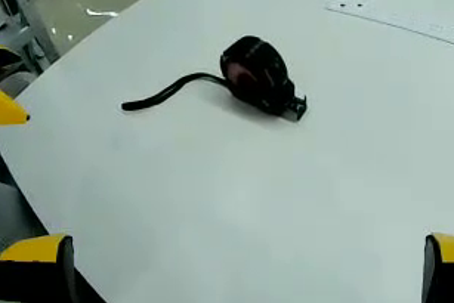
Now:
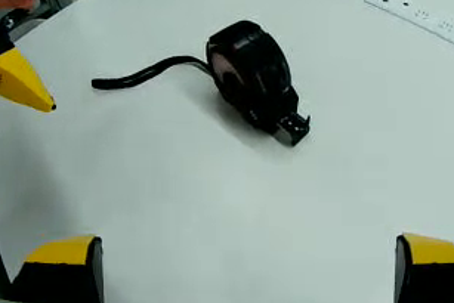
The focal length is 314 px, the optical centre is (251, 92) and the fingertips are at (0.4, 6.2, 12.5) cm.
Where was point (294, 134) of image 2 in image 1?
[297, 112]
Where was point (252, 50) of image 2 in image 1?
[258, 56]
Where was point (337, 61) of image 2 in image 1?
[315, 57]
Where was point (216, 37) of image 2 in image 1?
[228, 51]
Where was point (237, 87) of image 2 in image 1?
[250, 85]
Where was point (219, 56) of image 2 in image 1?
[233, 64]
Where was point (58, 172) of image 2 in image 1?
[105, 184]
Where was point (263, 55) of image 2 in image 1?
[267, 57]
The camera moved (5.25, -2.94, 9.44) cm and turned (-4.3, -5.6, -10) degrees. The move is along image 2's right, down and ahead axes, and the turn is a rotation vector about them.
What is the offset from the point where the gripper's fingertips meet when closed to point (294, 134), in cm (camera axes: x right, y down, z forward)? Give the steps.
In image 1: (297, 112)
Lens distortion: small
With the camera's turn undone = (297, 112) rotated by (4.3, 5.6, 10) degrees = (326, 99)
Shift in y = 99 - 134 = -35 px
Pixels from centre = 99 - 92 = 7 px
Depth = (focal length × move down - pixels from centre × move ahead) / shift = (314 × (-2.94) - 7 × 9.44) / (-35) = (-923.16 - 66.08) / (-35) = -989.24 / (-35) = 28.3 cm
Right of the camera = (x - centre x) × depth / focal length = (294 - 251) × 28.3 / 314 = 3.9 cm
Down from the camera = (y - centre y) × depth / focal length = (134 - 92) × 28.3 / 314 = 3.8 cm
From the fingertips = (right, down, depth) - fingertips = (3.9, 3.8, 28.3) - (0.4, 6.2, 12.5) = (3.5, -2.4, 15.8) cm
If I closed now, would that point be between the fingertips? no
